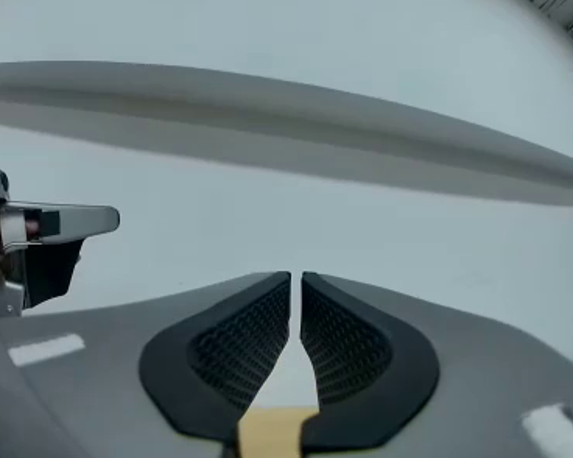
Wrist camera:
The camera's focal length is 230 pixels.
Please tell me the depth of the spot at pixel 120,167 as seen from the camera.
Options: 0.354m | 0.824m | 0.540m | 0.232m
Answer:
0.540m
What's the z-distance of the spot at pixel 302,165 from the camera?
Options: 0.274m | 1.295m | 0.126m | 0.595m
Answer:
0.595m
please estimate depth for the spot at pixel 117,55
Options: 0.184m | 0.389m | 0.087m
Answer:
0.389m
What distance separates the spot at pixel 302,165 from the spot at pixel 148,106?
Options: 0.873m | 0.476m | 1.599m
Answer:
0.476m
Out of the spot at pixel 235,189 and the spot at pixel 351,88, which one is the farther away?
Options: the spot at pixel 235,189 | the spot at pixel 351,88
Answer:
the spot at pixel 235,189
distance from camera to the spot at pixel 148,106?
Options: 0.070m | 0.140m | 0.556m | 0.279m
Answer:
0.556m
